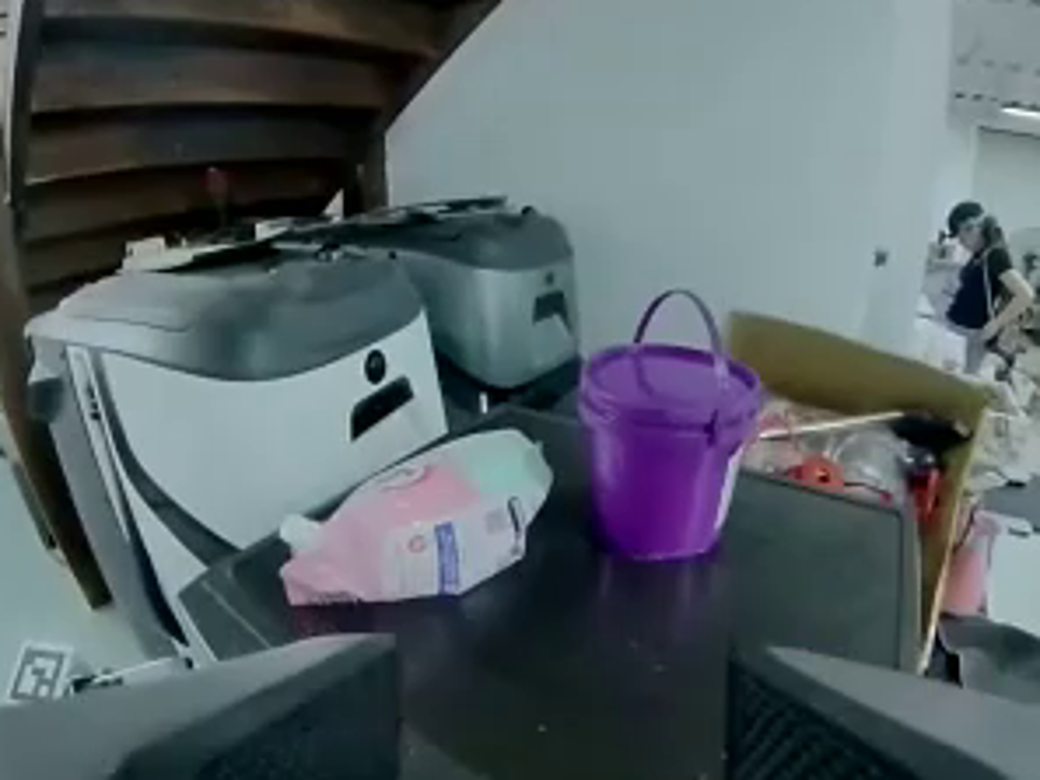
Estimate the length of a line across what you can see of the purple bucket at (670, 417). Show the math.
Real size ≈ 14.4 cm
Opposite edges: (586, 424), (754, 424)
Size in pixels = 754 − 586 = 168 px
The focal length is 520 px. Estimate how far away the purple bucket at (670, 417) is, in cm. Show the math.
Depth = focal length × real size ÷ size in pixels = 520 × 14.4 ÷ 168 = 44.6 cm
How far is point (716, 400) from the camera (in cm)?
42.6
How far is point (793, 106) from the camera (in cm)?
119.7
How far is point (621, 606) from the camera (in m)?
0.431
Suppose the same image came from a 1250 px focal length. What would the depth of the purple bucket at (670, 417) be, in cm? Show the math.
Depth = focal length × real size ÷ size in pixels = 1250 × 14.4 ÷ 168 = 107.1 cm
